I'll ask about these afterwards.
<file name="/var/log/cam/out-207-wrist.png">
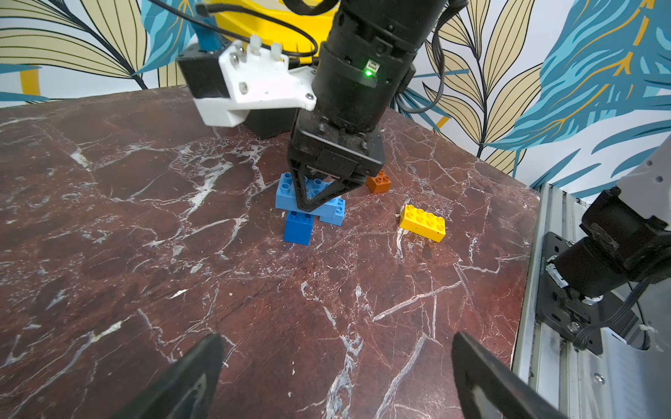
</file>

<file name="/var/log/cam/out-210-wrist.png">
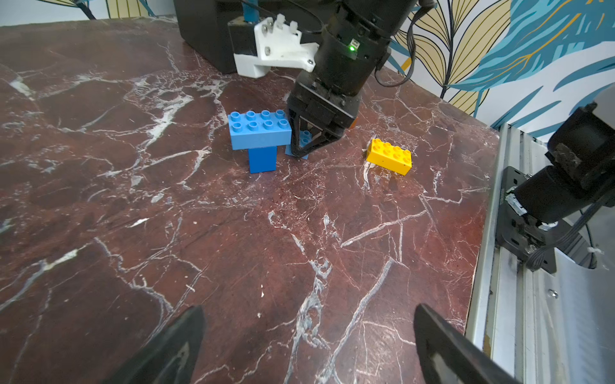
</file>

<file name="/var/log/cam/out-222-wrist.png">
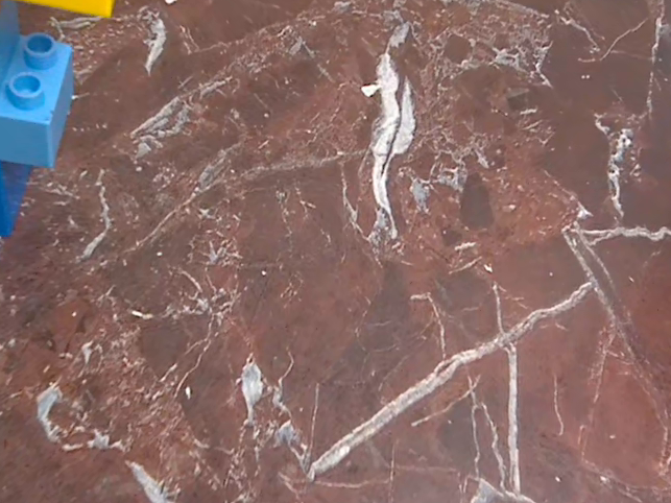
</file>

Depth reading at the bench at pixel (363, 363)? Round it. 0.25 meters.
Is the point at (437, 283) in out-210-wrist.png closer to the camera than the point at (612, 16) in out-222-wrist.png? Yes.
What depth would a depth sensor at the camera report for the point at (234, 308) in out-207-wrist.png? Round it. 0.23 meters.
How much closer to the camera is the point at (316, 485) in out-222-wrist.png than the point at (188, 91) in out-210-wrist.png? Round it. 0.11 meters.
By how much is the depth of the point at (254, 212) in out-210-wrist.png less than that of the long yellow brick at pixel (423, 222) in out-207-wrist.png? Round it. 0.12 meters.
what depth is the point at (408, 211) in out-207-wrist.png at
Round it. 0.36 meters.
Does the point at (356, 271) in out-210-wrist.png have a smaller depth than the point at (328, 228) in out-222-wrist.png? Yes.
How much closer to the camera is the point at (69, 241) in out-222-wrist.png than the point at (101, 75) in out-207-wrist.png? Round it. 0.18 meters.
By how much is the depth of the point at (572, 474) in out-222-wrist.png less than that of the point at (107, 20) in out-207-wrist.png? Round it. 0.15 meters.
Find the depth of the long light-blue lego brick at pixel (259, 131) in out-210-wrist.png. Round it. 0.22 meters.
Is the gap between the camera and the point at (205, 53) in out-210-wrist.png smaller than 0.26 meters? No.
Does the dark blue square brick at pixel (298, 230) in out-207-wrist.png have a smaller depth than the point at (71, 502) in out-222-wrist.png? No.
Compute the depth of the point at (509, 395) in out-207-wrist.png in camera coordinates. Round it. 0.06 meters.
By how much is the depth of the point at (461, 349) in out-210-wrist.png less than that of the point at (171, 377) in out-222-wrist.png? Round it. 0.16 meters.
